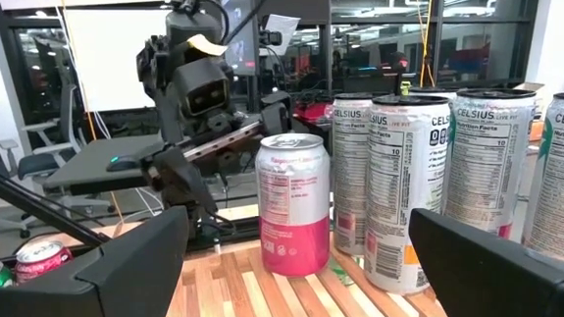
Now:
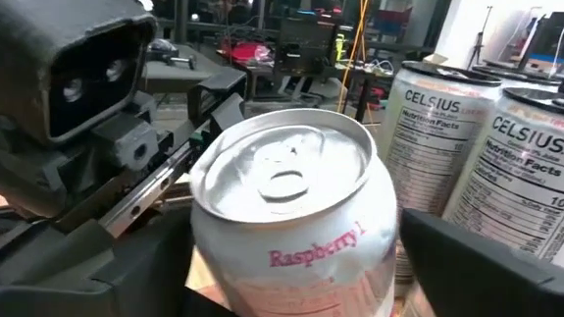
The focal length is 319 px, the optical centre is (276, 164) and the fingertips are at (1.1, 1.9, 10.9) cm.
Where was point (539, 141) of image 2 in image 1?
[378, 121]
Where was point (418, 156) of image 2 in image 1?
[348, 148]
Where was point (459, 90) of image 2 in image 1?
[362, 104]
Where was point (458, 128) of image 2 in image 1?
[364, 126]
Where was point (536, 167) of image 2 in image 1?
[381, 135]
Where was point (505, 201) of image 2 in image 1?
[376, 158]
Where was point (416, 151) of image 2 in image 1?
[346, 145]
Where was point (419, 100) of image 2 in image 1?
[339, 114]
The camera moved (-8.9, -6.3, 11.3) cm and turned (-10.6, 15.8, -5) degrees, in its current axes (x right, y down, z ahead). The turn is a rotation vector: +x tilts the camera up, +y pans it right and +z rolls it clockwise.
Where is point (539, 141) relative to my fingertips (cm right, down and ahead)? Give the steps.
In image 1: (378, 121)
Lens distortion: small
Corrected for the turn = (378, 121) rotated by (10.6, -15.8, 5) degrees = (295, 67)
Parallax in x = 295 - 539 = -244 px
Pixels from centre = 295 - 276 = 19 px
Depth = (focal length × move right - pixels from centre × move ahead) / parallax = (319 × (-8.9) - 19 × 11.3) / (-244) = (-2839.1 - 214.7) / (-244) = -3053.8 / (-244) = 12.5 cm
Right of the camera = (x - centre x) × depth / focal length = (539 - 276) × 12.5 / 319 = 10.3 cm
Down from the camera = (y - centre y) × depth / focal length = (141 - 164) × 12.5 / 319 = -0.9 cm
From the fingertips = (right, down, depth) - fingertips = (10.3, -0.9, 12.5) - (1.1, 1.9, 10.9) = (9.2, -2.8, 1.6) cm
Would the fingertips close on that exact spot? no
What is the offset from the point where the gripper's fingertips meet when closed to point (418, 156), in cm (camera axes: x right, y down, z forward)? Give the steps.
In image 1: (348, 148)
Lens distortion: small
Corrected for the turn = (348, 148) rotated by (10.6, -15.8, 5) degrees = (263, 91)
Parallax in x = 263 - 418 = -155 px
Pixels from centre = 263 - 276 = -13 px
Depth = (focal length × move right - pixels from centre × move ahead) / parallax = (319 × (-8.9) - (-13) × 11.3) / (-155) = (-2839.1 - (-146.9)) / (-155) = -2692.2 / (-155) = 17.4 cm
Right of the camera = (x - centre x) × depth / focal length = (418 - 276) × 17.4 / 319 = 7.7 cm
Down from the camera = (y - centre y) × depth / focal length = (156 - 164) × 17.4 / 319 = -0.4 cm
From the fingertips = (right, down, depth) - fingertips = (7.7, -0.4, 17.4) - (1.1, 1.9, 10.9) = (6.6, -2.3, 6.5) cm
Would the fingertips close on that exact spot? no
